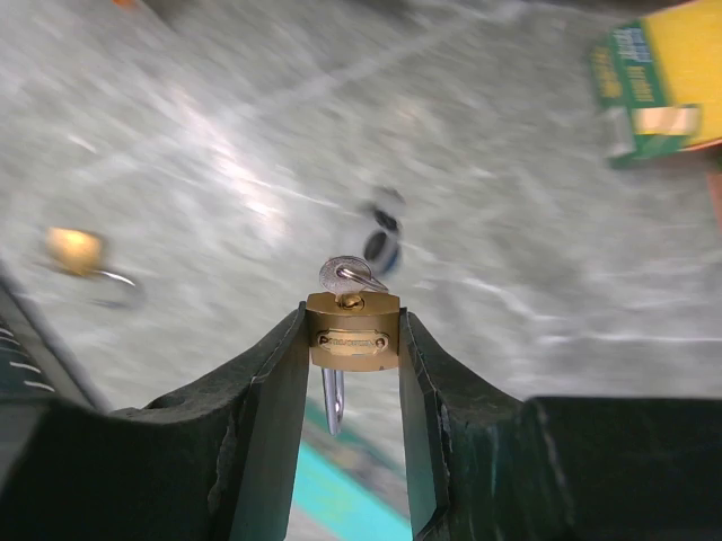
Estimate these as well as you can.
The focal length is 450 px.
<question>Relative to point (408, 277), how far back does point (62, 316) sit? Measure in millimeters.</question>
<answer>That's about 59 mm.</answer>
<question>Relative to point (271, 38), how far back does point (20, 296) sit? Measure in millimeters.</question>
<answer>That's about 67 mm.</answer>
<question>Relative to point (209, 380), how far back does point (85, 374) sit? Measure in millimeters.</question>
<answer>That's about 284 mm.</answer>
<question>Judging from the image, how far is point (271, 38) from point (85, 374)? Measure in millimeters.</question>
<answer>Looks like 311 mm.</answer>
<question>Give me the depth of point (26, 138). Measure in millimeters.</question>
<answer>Looks like 356 mm.</answer>
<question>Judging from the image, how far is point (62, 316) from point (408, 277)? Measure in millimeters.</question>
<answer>Approximately 294 mm.</answer>
